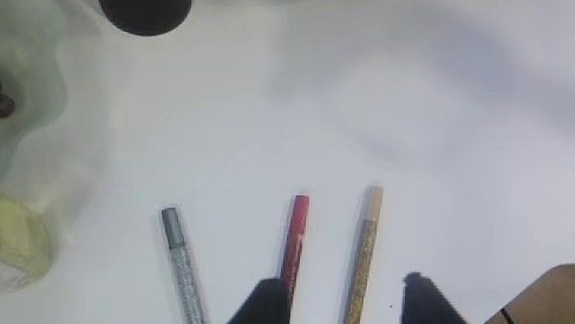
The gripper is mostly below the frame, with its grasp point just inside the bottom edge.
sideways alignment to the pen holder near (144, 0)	left 158 millimetres
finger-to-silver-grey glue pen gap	365 millimetres
